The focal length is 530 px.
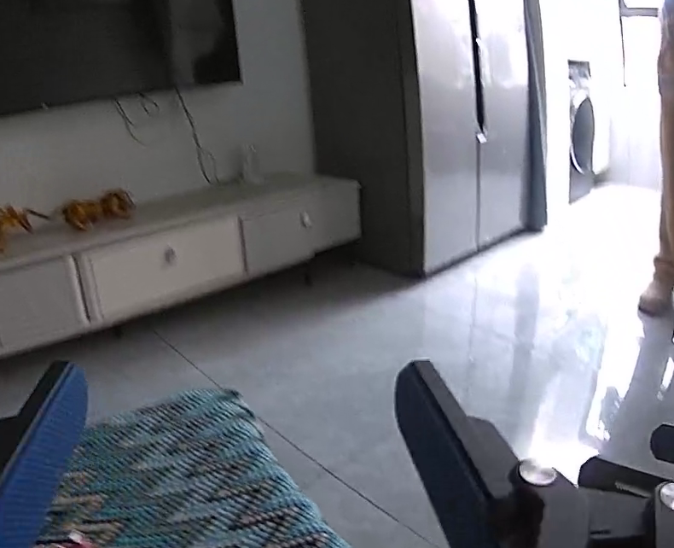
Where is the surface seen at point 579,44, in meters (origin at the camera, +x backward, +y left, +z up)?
(-2.752, -1.549, 1.331)

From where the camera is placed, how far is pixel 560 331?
1.64 meters

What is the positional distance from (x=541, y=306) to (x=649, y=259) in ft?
2.60

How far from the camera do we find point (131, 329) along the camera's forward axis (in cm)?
177.2

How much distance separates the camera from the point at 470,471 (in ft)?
0.29

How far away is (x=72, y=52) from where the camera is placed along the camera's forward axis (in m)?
1.46

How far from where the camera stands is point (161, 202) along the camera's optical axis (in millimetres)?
1823

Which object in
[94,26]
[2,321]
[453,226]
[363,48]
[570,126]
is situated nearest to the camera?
[2,321]

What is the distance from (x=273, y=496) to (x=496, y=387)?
1.08 metres

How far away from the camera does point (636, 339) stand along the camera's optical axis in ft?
5.04

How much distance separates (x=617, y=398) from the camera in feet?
4.18

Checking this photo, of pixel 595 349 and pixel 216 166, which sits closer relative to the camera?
pixel 595 349

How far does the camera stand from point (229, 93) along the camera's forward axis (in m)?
1.96

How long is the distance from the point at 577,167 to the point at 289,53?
1890 millimetres

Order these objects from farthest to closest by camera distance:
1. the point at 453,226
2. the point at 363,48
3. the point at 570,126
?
the point at 570,126, the point at 453,226, the point at 363,48

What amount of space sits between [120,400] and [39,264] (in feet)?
1.55

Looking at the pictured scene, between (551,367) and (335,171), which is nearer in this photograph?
(551,367)

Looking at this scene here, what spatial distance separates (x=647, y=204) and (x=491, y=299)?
1.87 metres

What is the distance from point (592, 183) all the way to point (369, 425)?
274.2 cm

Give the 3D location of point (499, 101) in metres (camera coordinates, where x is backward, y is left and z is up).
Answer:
(-2.179, -0.749, 0.744)

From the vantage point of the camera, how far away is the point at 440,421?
0.10 m

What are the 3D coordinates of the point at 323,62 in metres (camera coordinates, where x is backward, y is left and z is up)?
(-2.098, 0.036, 0.889)

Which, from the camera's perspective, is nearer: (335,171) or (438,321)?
(438,321)
